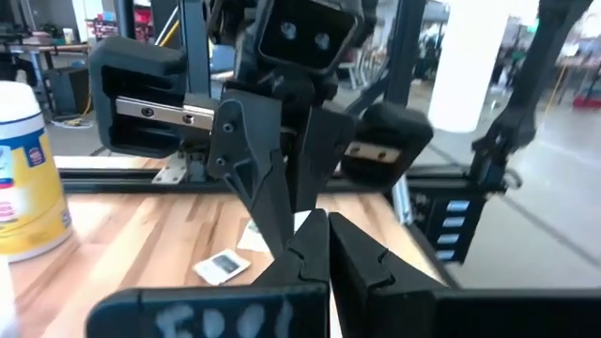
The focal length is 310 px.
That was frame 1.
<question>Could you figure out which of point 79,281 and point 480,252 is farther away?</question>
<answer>point 480,252</answer>
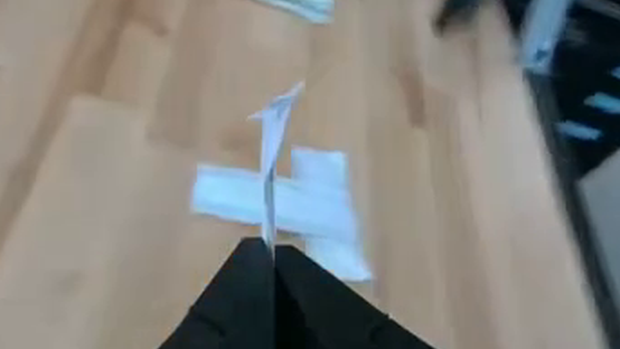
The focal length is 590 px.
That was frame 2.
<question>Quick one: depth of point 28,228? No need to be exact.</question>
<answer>about 25 centimeters</answer>
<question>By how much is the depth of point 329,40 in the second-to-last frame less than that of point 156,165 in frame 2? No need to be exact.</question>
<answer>14 centimeters</answer>
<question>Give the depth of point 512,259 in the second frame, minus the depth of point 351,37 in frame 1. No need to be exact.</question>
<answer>21 centimeters</answer>
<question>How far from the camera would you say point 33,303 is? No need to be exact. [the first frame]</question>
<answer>about 33 centimeters</answer>
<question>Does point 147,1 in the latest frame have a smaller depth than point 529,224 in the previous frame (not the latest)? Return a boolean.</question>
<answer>true</answer>
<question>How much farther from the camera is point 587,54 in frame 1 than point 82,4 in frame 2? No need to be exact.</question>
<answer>392 centimeters</answer>
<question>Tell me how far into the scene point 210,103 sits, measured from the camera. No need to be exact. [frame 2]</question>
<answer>about 34 centimeters</answer>
